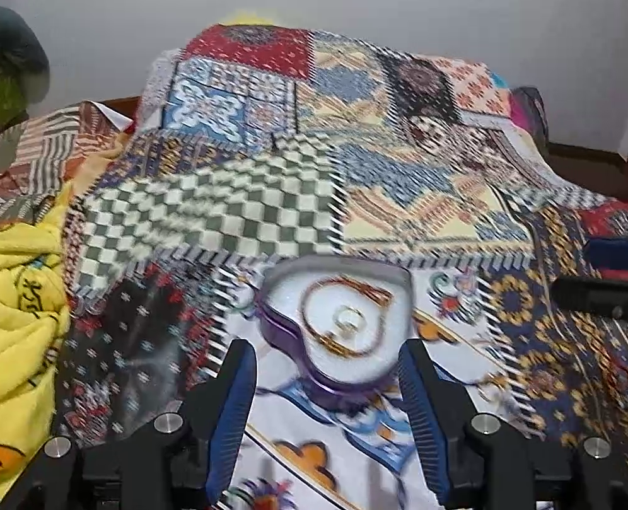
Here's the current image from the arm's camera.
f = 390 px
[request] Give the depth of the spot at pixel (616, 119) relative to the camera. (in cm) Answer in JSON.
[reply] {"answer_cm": 158.1}
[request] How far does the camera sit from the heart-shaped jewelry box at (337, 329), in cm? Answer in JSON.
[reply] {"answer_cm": 22.8}
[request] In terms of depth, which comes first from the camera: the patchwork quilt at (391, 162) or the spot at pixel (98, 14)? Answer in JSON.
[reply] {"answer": "patchwork quilt at (391, 162)"}
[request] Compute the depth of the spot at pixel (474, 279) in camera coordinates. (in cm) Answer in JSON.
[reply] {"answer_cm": 28.9}
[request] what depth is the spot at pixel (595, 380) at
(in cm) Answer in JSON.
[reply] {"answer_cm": 22.6}
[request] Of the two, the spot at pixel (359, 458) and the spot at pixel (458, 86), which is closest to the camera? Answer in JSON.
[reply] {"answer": "spot at pixel (359, 458)"}
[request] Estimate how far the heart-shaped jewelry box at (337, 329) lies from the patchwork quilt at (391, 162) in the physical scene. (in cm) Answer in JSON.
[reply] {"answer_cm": 20.8}
